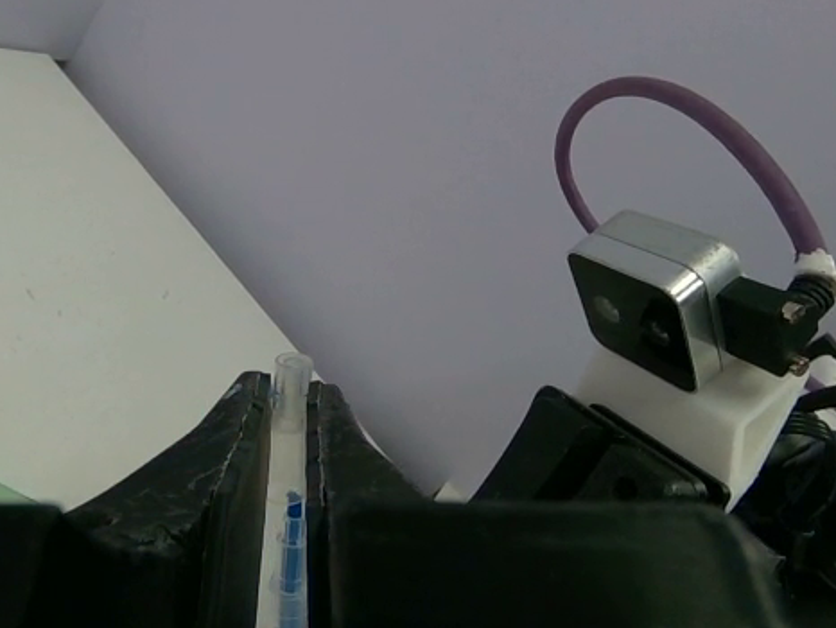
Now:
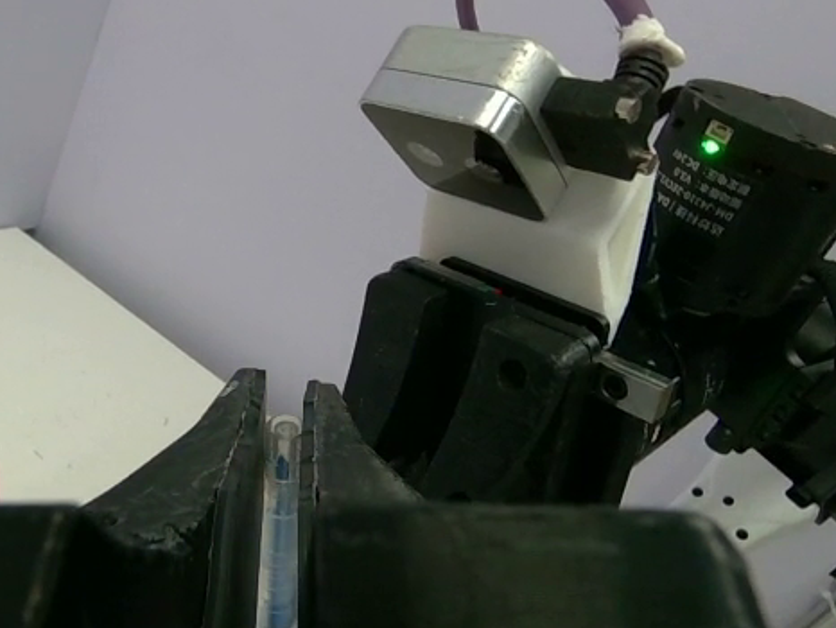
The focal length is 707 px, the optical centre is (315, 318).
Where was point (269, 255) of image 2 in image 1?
[306, 149]
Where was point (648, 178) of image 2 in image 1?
moved
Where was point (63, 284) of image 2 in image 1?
[84, 127]
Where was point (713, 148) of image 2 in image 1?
moved
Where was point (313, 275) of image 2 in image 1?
[347, 181]
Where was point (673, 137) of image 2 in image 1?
moved
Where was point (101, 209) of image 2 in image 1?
[138, 58]
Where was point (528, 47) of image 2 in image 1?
moved
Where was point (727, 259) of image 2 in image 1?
moved
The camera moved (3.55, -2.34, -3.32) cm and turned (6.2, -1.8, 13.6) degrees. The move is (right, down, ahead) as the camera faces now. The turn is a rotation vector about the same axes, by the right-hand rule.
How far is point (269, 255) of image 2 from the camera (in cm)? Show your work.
Same point in image 1: (306, 149)
Lens distortion: small
Without the rotation = (306, 149) rotated by (-6.2, 1.8, -13.6) degrees = (298, 232)
Parallax in x = 298 - 269 = 29 px
Pixels from centre = 298 - 315 = -17 px
Depth = (focal length * move right - pixels from centre * move ahead) / parallax = (707 * 3.55 - (-17) * (-3.32)) / 29 = (2509.85 - 56.44) / 29 = 2453.41 / 29 = 84.6 cm
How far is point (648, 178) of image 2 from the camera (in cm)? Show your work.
Same point in image 1: it moved, so can't triangulate
Estimated depth ≈ 15.6 cm
